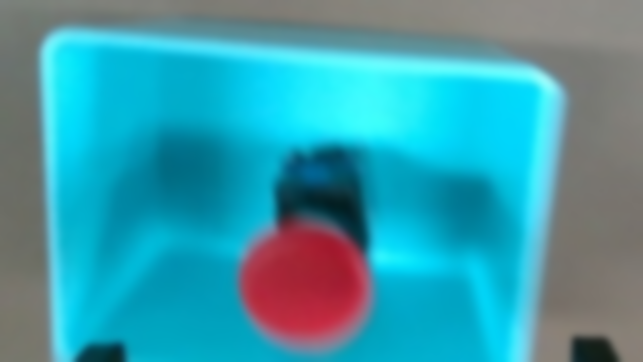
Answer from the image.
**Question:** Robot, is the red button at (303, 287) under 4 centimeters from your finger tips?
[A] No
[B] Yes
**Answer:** [A] No

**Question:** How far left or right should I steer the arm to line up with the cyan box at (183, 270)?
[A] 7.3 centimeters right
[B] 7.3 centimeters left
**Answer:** [B] 7.3 centimeters left

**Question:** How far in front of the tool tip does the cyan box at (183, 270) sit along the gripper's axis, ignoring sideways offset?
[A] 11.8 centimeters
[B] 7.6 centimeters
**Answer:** [A] 11.8 centimeters

